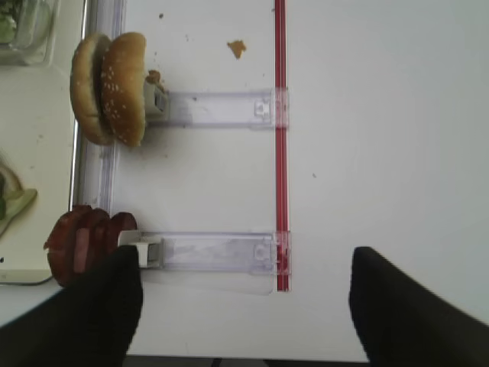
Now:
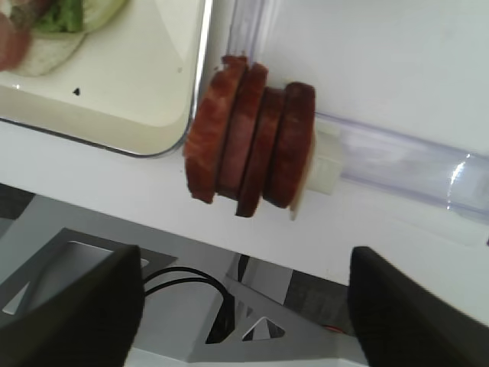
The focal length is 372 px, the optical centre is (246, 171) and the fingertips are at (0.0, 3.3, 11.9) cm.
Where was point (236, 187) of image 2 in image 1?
[83, 271]
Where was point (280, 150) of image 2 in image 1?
[107, 243]
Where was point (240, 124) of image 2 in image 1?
[81, 233]
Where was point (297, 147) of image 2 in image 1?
[113, 239]
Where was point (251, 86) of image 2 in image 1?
[89, 215]
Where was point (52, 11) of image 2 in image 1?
out of view
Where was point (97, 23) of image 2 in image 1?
[13, 213]
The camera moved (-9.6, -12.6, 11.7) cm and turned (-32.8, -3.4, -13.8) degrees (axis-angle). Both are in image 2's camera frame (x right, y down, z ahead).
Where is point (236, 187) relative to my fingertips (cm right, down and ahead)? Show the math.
In image 1: (83, 271)
Lens distortion: small
Corrected for the turn = (83, 271) rotated by (32.8, 3.4, 13.8) degrees = (110, 13)
Shift in y = 13 − 187 = -174 px
Pixels from centre = 13 − 171 = -158 px
Depth = (focal length × move down − pixels from centre × move ahead) / shift = (372 × (-12.6) − (-158) × 11.7) / (-174) = (-4687.2 − (-1848.6)) / (-174) = -2838.6 / (-174) = 16.3 cm
Right of the camera = (x − centre x) × depth / focal length = (236 − 246) × 16.3 / 372 = -0.4 cm
Down from the camera = (y − centre y) × depth / focal length = (187 − 171) × 16.3 / 372 = 0.7 cm
From the fingertips = (right, down, depth) − fingertips = (-0.4, 0.7, 16.3) − (0.0, 3.3, 11.9) = (-0.4, -2.6, 4.4) cm
If I closed now, would that point be between the fingertips? no
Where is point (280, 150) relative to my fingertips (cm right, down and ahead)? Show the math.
In image 1: (107, 243)
Lens distortion: small
Corrected for the turn = (107, 243) rotated by (32.8, 3.4, 13.8) degrees = (135, -12)
Shift in y = -12 − 150 = -162 px
Pixels from centre = -12 − 171 = -183 px
Depth = (focal length × move down − pixels from centre × move ahead) / shift = (372 × (-12.6) − (-183) × 11.7) / (-162) = (-4687.2 − (-2141.1)) / (-162) = -2546.1 / (-162) = 15.7 cm
Right of the camera = (x − centre x) × depth / focal length = (280 − 246) × 15.7 / 372 = 1.4 cm
Down from the camera = (y − centre y) × depth / focal length = (150 − 171) × 15.7 / 372 = -0.9 cm
From the fingertips = (right, down, depth) − fingertips = (1.4, -0.9, 15.7) − (0.0, 3.3, 11.9) = (1.4, -4.2, 3.8) cm
If I closed now, would that point be between the fingertips? no
